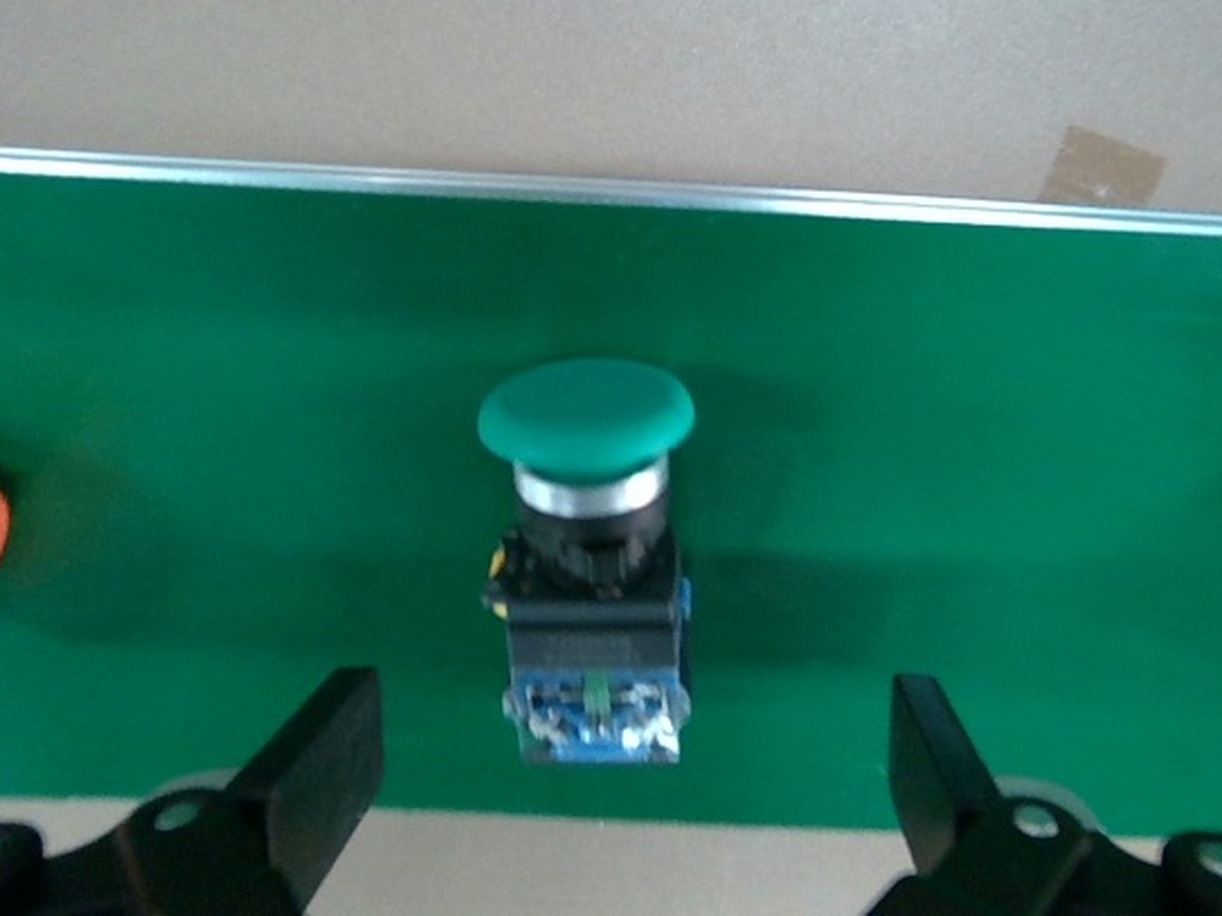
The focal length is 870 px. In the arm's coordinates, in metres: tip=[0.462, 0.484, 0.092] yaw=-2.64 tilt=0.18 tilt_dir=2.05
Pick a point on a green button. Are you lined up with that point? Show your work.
Green button: pixel (583, 557)
Going straight down, the gripper lands at: (644, 681)
Error right in the image ≈ -0.011 m
Error up in the image ≈ 0.025 m
Image right, in the arm's axes = (cos(yaw), sin(yaw)) = (cos(-2.64), sin(-2.64)) = (-0.877, -0.481)
Image up, in the arm's axes = (-sin(yaw), cos(yaw)) = (0.481, -0.877)
Move = error right × image right + error up × image up = -0.011 × (-0.877, -0.481) + 0.025 × (0.481, -0.877) = (0.022, -0.017) m
New position = tip + move = (0.462, 0.484) + (0.022, -0.017) = (0.484, 0.467) m
Length of the move = √(0.022² + (-0.017)²) = 0.028 m
Lined up (within 0.02 m)? 0.028 ≥ 0.02, so no
